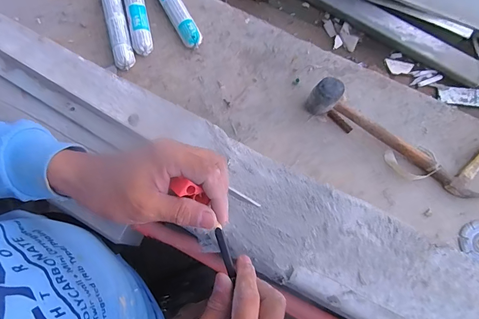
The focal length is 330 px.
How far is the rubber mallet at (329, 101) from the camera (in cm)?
75.5
